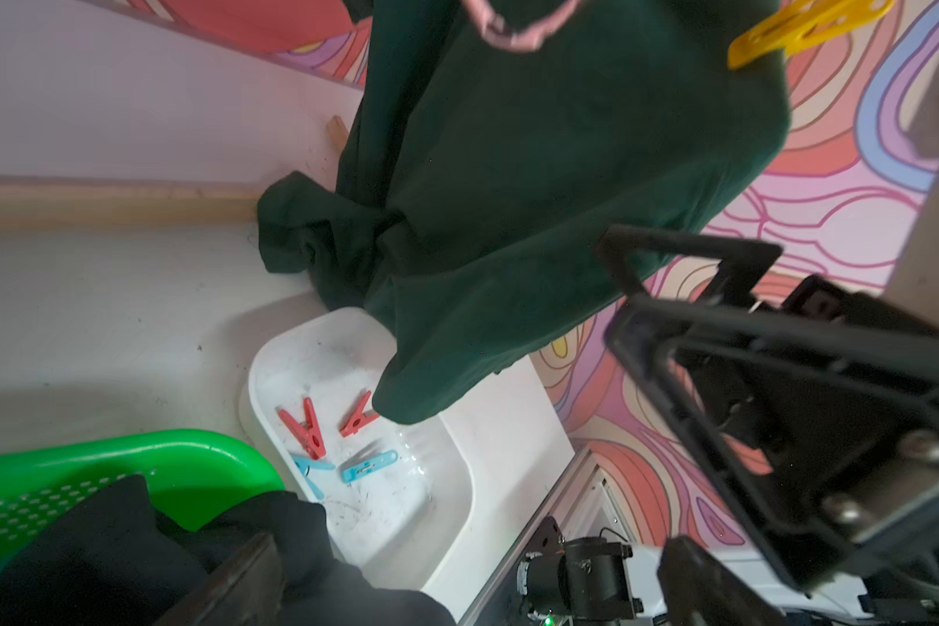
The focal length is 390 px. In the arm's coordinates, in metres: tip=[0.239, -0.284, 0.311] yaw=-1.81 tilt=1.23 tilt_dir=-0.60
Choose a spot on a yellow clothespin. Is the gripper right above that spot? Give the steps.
Yellow clothespin: pixel (802, 32)
Going straight down, the gripper lands at: (160, 603)
Gap right in the image ≈ 0.085 m
Gap up in the image ≈ 0.197 m
Image right, in the arm's axes = (cos(yaw), sin(yaw)) = (cos(-1.81), sin(-1.81)) = (-0.237, -0.972)
Image up, in the arm's axes = (-sin(yaw), cos(yaw)) = (0.972, -0.237)
Move = gap right · image right + gap up · image up = 0.085 · (-0.237, -0.972) + 0.197 · (0.972, -0.237) = (0.171, -0.129) m
Goal = tip + move = (0.239, -0.284) + (0.171, -0.129) = (0.410, -0.413) m
Length of the move = √(0.171² + (-0.129)²) = 0.214 m
Lined up (within 0.02 m)? 0.214 ≥ 0.02, so no
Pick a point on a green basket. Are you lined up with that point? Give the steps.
Green basket: pixel (10, 508)
Going straight down, the gripper lands at: (160, 603)
Gap right in the image ≈ -0.091 m
Gap up in the image ≈ 0.031 m
Image right, in the arm's axes = (cos(yaw), sin(yaw)) = (cos(-1.81), sin(-1.81)) = (-0.237, -0.972)
Image up, in the arm's axes = (-sin(yaw), cos(yaw)) = (0.972, -0.237)
Move = gap right · image right + gap up · image up = -0.091 · (-0.237, -0.972) + 0.031 · (0.972, -0.237) = (0.052, 0.081) m
Goal = tip + move = (0.239, -0.284) + (0.052, 0.081) = (0.291, -0.203) m
Length of the move = √(0.052² + 0.081²) = 0.096 m
Lined up (within 0.02 m)? 0.096 ≥ 0.02, so no
